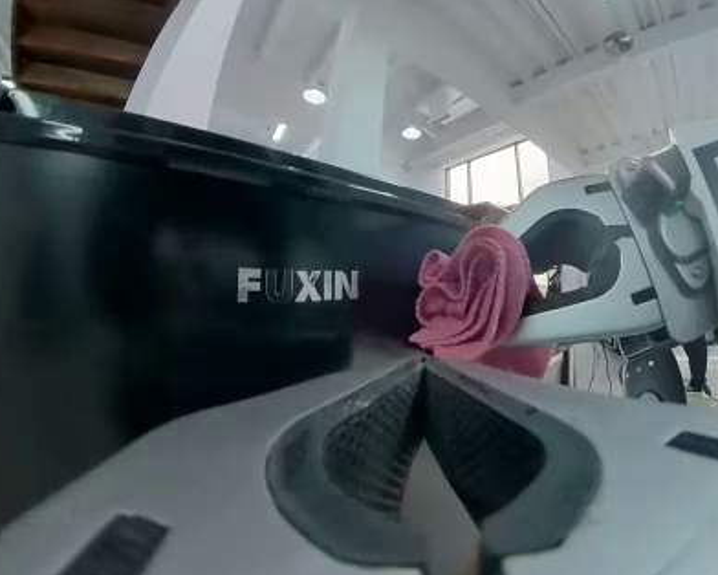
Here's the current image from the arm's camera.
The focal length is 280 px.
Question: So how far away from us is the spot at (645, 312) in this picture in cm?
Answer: 9 centimetres

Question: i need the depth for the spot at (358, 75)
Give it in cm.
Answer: 108 centimetres

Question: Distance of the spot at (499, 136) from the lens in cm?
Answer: 534 centimetres

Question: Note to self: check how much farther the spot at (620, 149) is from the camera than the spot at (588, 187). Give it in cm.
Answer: 214 centimetres

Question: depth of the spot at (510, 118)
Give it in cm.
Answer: 196 centimetres

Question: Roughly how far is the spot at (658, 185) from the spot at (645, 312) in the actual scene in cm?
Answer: 6 centimetres

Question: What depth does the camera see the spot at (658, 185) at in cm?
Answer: 7 centimetres

